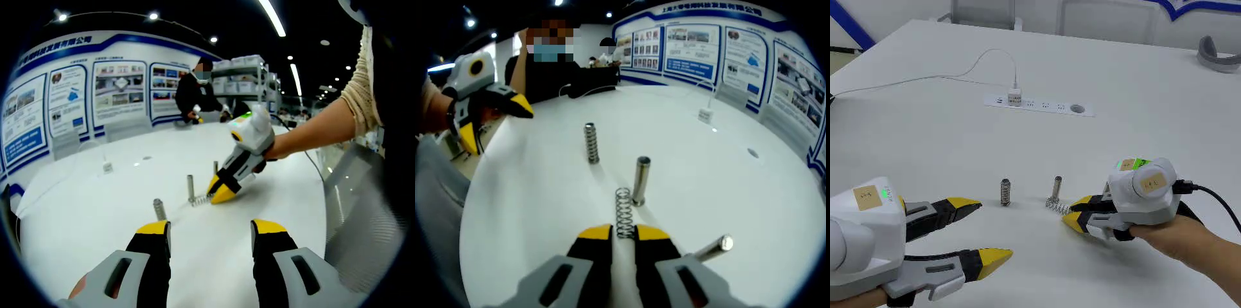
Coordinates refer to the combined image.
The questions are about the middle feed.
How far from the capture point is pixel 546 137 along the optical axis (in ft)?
0.839

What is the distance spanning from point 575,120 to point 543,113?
0.555 feet

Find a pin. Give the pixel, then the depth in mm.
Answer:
[640, 179], 115 mm

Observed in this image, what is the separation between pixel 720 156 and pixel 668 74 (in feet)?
8.838

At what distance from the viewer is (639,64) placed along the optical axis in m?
2.893

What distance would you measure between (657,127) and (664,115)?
0.284 feet

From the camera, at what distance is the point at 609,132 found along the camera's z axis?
10.48 inches

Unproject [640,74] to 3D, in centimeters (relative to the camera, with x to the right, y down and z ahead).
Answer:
(47.7, -199.0, 301.9)

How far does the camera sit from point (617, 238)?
0.108m

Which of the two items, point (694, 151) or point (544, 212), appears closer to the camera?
point (544, 212)

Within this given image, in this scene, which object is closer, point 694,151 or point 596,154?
point 596,154

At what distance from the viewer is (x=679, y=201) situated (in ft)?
0.458

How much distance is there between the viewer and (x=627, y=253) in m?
0.096

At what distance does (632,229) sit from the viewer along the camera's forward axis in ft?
0.377

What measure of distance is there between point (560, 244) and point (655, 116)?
0.329 metres

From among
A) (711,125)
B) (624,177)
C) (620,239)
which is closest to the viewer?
(620,239)

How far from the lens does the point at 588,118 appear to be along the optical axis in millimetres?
323

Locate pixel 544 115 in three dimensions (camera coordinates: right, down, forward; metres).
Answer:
(-0.233, -0.119, 0.370)
